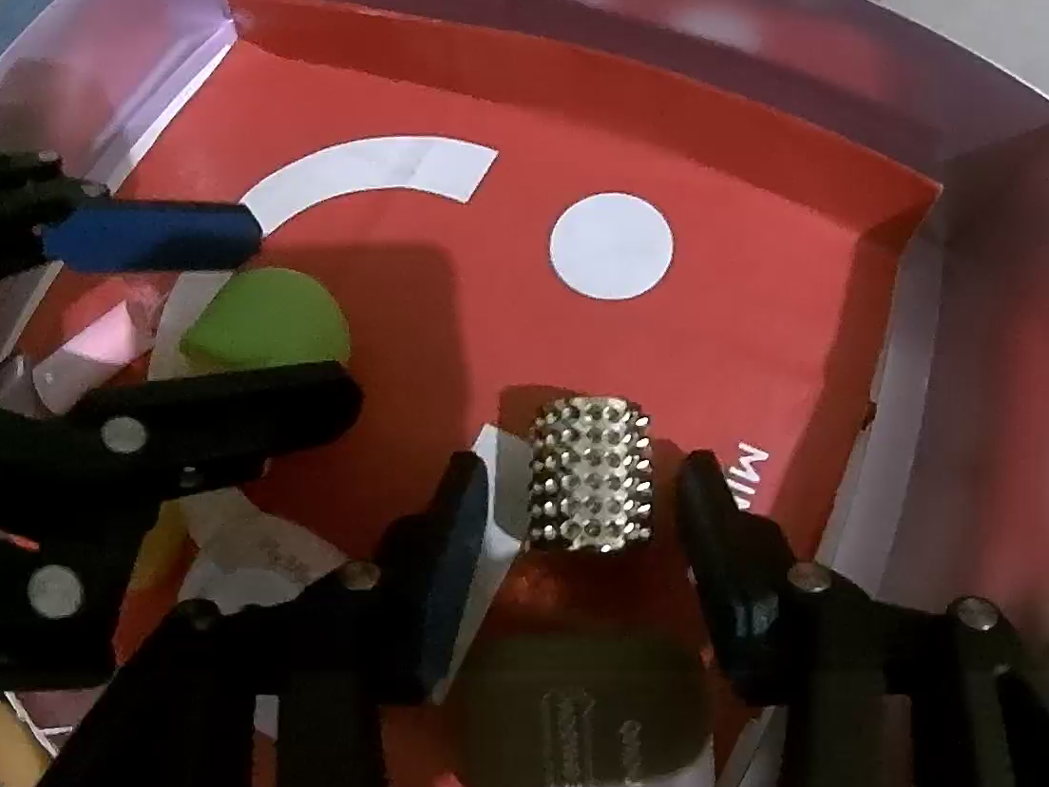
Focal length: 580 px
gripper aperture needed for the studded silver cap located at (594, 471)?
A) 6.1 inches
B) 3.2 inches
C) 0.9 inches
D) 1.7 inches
C) 0.9 inches

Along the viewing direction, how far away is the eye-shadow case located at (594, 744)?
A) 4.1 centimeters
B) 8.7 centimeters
B) 8.7 centimeters

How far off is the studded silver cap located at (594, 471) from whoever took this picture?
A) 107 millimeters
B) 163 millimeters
A) 107 millimeters

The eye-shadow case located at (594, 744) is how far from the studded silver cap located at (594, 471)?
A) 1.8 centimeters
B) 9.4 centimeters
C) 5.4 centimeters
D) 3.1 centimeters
C) 5.4 centimeters

